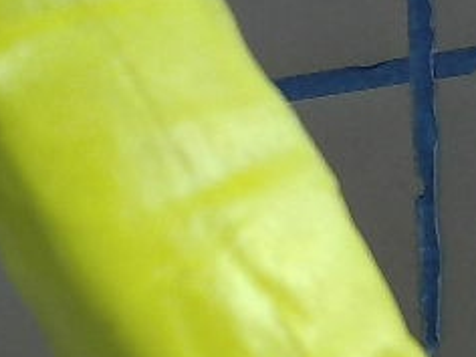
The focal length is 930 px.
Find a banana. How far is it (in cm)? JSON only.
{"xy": [152, 192], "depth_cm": 10.9}
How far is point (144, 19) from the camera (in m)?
0.115
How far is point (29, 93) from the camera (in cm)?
10.6
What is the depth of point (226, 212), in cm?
11.2
